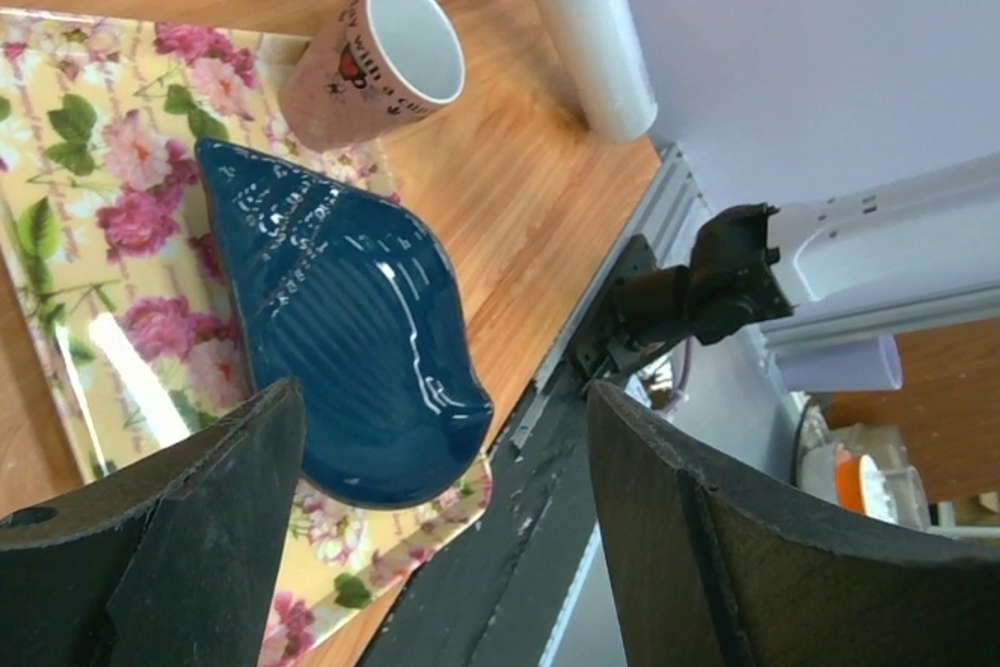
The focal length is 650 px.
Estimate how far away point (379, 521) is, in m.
0.35
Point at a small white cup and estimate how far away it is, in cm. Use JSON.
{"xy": [379, 59], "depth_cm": 30.0}
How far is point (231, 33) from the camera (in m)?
0.33
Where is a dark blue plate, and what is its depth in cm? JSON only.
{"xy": [356, 338], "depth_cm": 34.3}
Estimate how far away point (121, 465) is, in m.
0.26
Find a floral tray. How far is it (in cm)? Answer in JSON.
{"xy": [9, 127], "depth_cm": 26.1}
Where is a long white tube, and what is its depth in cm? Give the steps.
Location: (582, 36)
Endpoints: (557, 50), (632, 19)
Span in the image = sqrt((632 - 557)**2 + (50 - 19)**2) = 81 px
True span ~ 6.6 cm
Depth = focal length * true span / span in the image = 650 * 6.6 / 81 = 53.0 cm
